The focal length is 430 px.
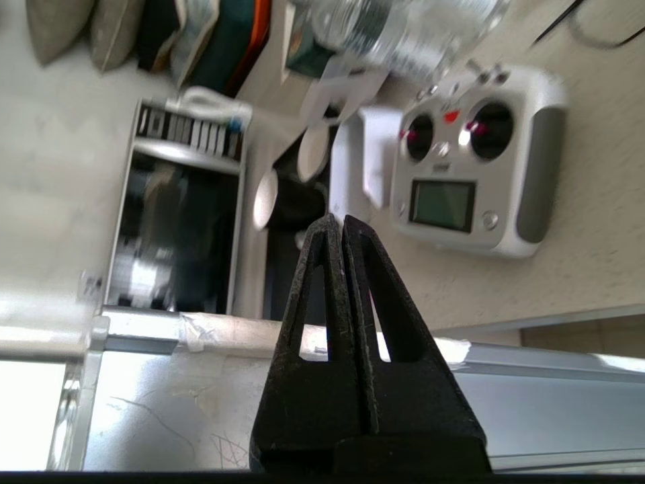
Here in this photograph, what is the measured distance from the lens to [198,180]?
104.3 cm

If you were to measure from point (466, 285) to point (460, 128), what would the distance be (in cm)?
14.4

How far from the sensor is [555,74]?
1.227 ft

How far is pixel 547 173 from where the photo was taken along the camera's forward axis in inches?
13.64

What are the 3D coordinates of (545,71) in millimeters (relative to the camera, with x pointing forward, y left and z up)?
(383, -191, 147)

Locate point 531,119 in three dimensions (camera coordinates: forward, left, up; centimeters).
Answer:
(33.8, -15.8, 9.3)

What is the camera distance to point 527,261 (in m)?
0.366

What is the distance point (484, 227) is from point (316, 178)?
1.342 feet

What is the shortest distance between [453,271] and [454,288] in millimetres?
17

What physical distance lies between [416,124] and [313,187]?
0.920 feet

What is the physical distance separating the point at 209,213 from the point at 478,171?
2.547 feet

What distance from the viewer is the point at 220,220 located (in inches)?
41.07

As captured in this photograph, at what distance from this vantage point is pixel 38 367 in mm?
600

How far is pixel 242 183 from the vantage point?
1096 millimetres

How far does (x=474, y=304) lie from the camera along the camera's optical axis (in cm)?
40.5

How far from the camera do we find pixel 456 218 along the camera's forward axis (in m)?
0.387

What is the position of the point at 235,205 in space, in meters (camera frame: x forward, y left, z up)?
(1.073, 0.217, 0.091)

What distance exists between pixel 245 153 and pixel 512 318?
0.883m
